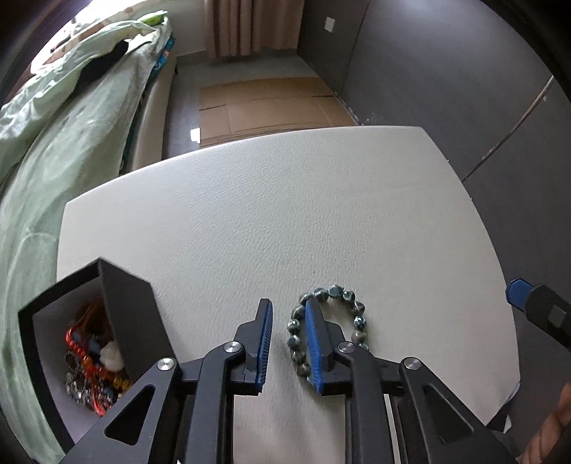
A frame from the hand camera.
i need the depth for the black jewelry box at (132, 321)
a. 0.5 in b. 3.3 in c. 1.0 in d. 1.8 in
b.
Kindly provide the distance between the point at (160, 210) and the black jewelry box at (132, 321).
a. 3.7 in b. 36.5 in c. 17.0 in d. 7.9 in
a.
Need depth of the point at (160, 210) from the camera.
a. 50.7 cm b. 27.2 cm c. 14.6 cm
c.
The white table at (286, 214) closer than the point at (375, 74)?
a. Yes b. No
a.
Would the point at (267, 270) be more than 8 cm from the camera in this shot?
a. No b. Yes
b.
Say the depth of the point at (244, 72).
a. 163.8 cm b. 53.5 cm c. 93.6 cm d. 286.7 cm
c.
